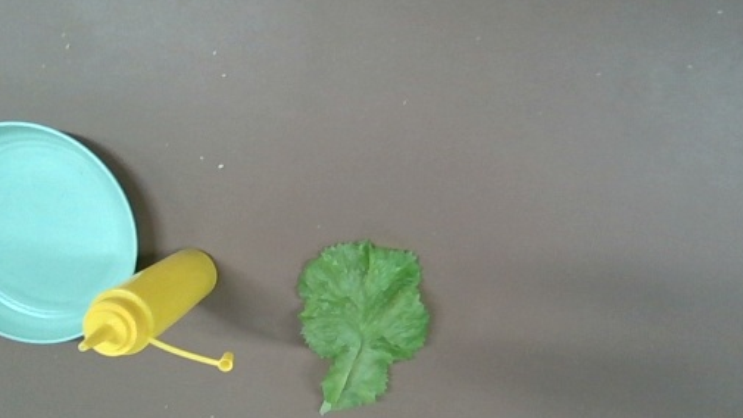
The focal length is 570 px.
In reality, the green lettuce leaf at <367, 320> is 11 cm wide.
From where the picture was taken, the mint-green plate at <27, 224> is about 52 cm away.
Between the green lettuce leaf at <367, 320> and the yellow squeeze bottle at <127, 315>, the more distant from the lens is the green lettuce leaf.
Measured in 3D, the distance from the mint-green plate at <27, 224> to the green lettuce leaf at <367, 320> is 32 cm.
